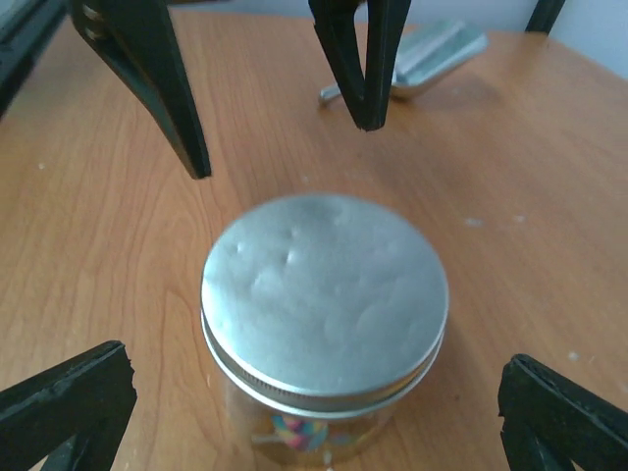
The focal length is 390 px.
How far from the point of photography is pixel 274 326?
0.114m

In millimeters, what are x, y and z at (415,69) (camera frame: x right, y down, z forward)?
(98, -161, 372)

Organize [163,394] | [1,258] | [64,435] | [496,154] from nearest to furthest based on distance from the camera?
[64,435] → [163,394] → [1,258] → [496,154]

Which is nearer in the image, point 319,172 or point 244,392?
point 244,392

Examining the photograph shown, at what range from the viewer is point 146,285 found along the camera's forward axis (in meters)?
0.197

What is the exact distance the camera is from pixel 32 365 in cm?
16.2

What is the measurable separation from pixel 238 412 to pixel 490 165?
0.279 metres

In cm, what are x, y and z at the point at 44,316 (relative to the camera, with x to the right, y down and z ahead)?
(-12.6, 3.8, 17.8)

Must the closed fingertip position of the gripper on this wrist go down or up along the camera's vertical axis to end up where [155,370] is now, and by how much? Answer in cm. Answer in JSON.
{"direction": "down", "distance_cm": 2.5}

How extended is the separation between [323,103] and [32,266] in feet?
0.849

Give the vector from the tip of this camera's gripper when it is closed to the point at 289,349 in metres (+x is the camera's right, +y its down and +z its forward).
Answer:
(-0.008, -0.001, 0.014)

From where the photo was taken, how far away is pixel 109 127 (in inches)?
11.48

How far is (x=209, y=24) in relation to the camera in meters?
0.476

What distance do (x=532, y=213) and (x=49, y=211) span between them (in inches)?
12.60

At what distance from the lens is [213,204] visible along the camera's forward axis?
245mm

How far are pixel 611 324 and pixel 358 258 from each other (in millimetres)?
178

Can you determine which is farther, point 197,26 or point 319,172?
point 197,26

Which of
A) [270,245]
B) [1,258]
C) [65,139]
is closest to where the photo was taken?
[270,245]

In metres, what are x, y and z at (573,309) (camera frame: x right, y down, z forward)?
(0.149, 0.043, 0.219)

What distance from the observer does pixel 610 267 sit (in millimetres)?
248

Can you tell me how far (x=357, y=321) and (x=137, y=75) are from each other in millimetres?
116

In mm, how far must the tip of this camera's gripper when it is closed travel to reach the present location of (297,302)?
29

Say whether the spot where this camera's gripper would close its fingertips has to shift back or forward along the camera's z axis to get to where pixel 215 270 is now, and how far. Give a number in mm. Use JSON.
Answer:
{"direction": "forward", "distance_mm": 31}

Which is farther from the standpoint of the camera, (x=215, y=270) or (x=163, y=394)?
(x=163, y=394)

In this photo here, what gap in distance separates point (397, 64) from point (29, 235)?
339 millimetres

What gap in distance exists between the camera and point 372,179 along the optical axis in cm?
28.5

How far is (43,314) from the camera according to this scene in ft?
0.586
